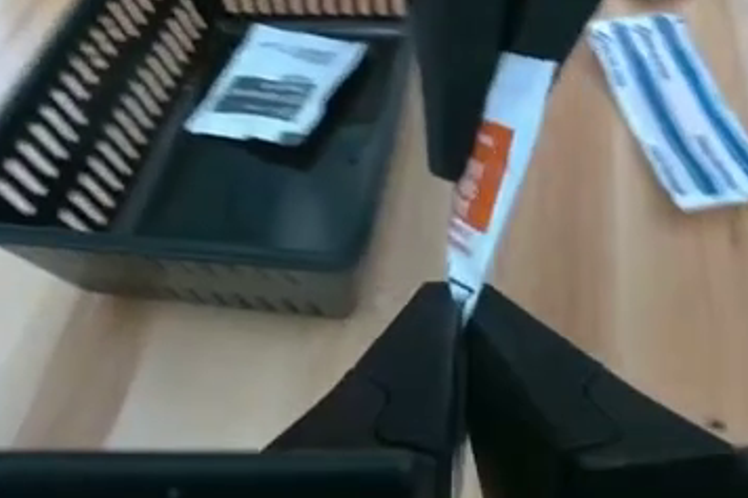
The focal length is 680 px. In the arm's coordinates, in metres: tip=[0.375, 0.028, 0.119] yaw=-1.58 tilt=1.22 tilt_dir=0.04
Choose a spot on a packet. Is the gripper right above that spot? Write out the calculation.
Packet: pixel (461, 272)
Spot straight below the gripper: (460, 318)
Error right in the image: about 0.001 m
Error up in the image: about 0.001 m
Image right, in the arm's axes = (cos(yaw), sin(yaw)) = (cos(-1.58), sin(-1.58)) = (-0.009, -1.000)
Image up, in the arm's axes = (-sin(yaw), cos(yaw)) = (1.000, -0.009)
Move = error right * image right + error up * image up = 0.001 * (-0.009, -1.000) + 0.001 * (1.000, -0.009) = (0.001, -0.001) m
New position = tip + move = (0.375, 0.028) + (0.001, -0.001) = (0.376, 0.027) m
Distance to move = sqrt(0.001^2 + (-0.001)^2) = 0.001 m
Lined up (within 0.02 m)? 0.001 < 0.02, so yes
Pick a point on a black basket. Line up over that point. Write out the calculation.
Black basket: pixel (175, 131)
Spot straight below the gripper: (460, 318)
Error right in the image: about -0.099 m
Error up in the image: about 0.136 m
Image right, in the arm's axes = (cos(yaw), sin(yaw)) = (cos(-1.58), sin(-1.58)) = (-0.009, -1.000)
Image up, in the arm's axes = (-sin(yaw), cos(yaw)) = (1.000, -0.009)
Move = error right * image right + error up * image up = -0.099 * (-0.009, -1.000) + 0.136 * (1.000, -0.009) = (0.137, 0.098) m
New position = tip + move = (0.375, 0.028) + (0.137, 0.098) = (0.512, 0.126) m
Distance to move = sqrt(0.137^2 + 0.098^2) = 0.168 m
Already lined up (within 0.02 m)? 0.168 >= 0.02, so no
